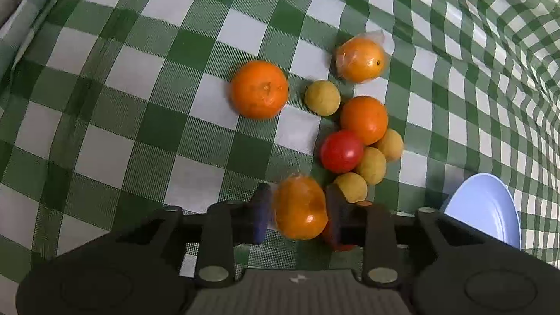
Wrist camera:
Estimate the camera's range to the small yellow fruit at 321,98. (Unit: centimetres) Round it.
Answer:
21
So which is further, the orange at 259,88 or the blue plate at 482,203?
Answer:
blue plate
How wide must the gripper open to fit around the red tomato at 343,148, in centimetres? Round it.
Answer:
3
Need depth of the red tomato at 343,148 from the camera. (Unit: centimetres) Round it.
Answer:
20
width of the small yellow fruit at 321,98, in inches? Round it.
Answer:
1
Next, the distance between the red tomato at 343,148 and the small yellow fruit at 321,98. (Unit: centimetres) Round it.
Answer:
4
